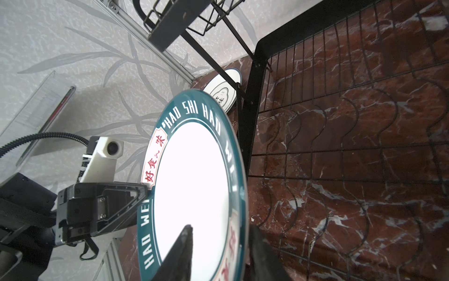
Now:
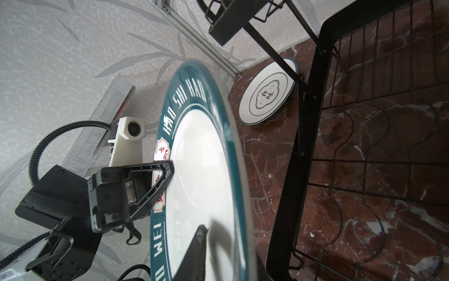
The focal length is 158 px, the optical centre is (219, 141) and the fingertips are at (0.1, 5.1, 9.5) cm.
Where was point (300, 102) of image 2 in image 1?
[239, 107]
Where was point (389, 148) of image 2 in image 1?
[301, 142]
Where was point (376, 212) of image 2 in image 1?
[294, 193]
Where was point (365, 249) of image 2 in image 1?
[287, 223]
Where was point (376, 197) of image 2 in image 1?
[294, 181]
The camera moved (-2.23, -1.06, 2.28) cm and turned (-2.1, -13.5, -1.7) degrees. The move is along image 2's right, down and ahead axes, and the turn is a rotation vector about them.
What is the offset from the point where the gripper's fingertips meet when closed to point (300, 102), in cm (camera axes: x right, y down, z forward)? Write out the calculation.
Match in image 1: (239, 107)
Lens distortion: small
Corrected for the turn = (239, 107) rotated by (2.1, 13.5, 1.7) degrees = (280, 100)
Shift in x = 280 - 300 = -20 px
Pixels from centre = 280 - 219 = 61 px
Depth = (focal length * move right - pixels from centre * move ahead) / shift = (158 * (-2.23) - 61 * 2.28) / (-20) = (-352.34 - 139.08) / (-20) = -491.42 / (-20) = 24.6 cm
Right of the camera ~ 12.7 cm
Down from the camera ~ -5.7 cm
From the fingertips = (right, down, depth) - fingertips = (12.7, -5.7, 24.6) - (0.1, 5.1, 9.5) = (12.6, -10.8, 15.1) cm
Between the fingers? no
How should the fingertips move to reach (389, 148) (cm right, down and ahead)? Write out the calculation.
Match in image 1: (301, 142)
Lens distortion: small
Corrected for the turn = (301, 142) rotated by (2.1, 13.5, 1.7) degrees = (356, 139)
Shift in x = 356 - 389 = -33 px
Pixels from centre = 356 - 219 = 137 px
Depth = (focal length * move right - pixels from centre * move ahead) / shift = (158 * (-2.23) - 137 * 2.28) / (-33) = (-352.34 - 312.36) / (-33) = -664.7 / (-33) = 20.1 cm
Right of the camera ~ 21.8 cm
Down from the camera ~ 0.8 cm
From the fingertips = (right, down, depth) - fingertips = (21.8, 0.8, 20.1) - (0.1, 5.1, 9.5) = (21.7, -4.3, 10.6) cm
Between the fingers? no
